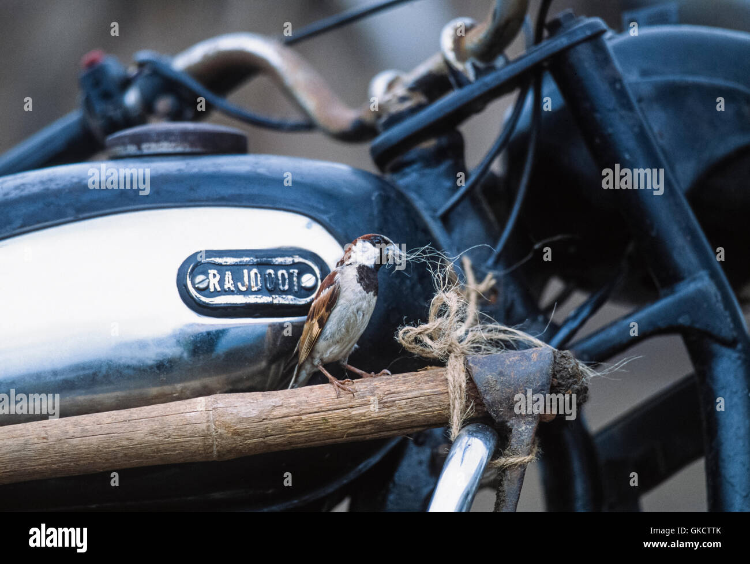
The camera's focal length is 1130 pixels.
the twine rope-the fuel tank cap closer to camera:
twine rope
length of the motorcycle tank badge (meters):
0.098
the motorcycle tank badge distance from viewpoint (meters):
0.735
